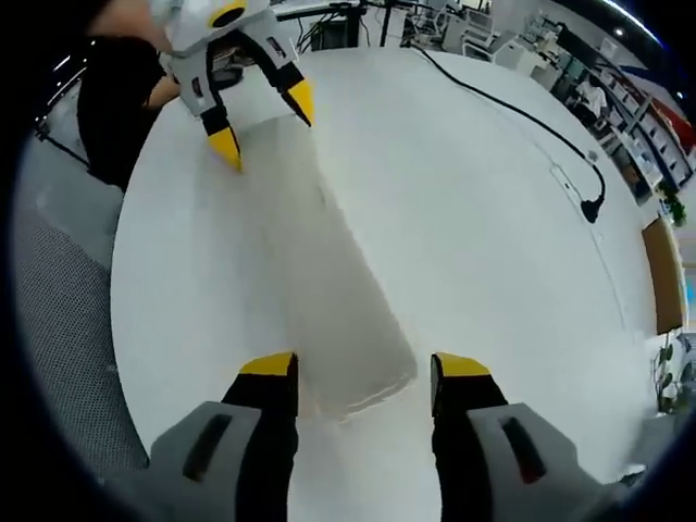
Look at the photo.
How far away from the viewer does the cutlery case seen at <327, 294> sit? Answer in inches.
approx. 5.4 inches
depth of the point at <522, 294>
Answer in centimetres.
approx. 15.5 centimetres
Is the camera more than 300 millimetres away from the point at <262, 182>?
no
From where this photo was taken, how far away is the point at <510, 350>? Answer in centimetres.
approx. 13.7 centimetres
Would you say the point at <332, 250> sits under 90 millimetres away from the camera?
no
